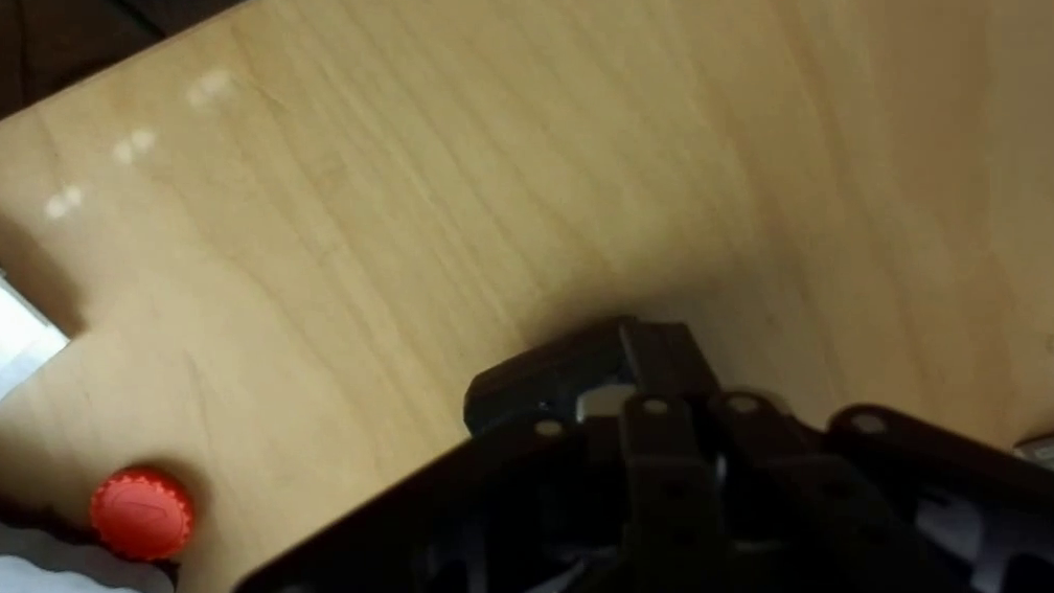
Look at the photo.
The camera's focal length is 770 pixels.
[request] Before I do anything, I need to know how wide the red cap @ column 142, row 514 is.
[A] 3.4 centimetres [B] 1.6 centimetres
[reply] [A]
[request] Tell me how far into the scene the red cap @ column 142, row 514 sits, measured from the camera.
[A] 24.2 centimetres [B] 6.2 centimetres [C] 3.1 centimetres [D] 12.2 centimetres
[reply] [A]
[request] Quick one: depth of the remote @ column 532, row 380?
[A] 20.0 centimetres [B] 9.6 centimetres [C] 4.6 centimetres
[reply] [A]
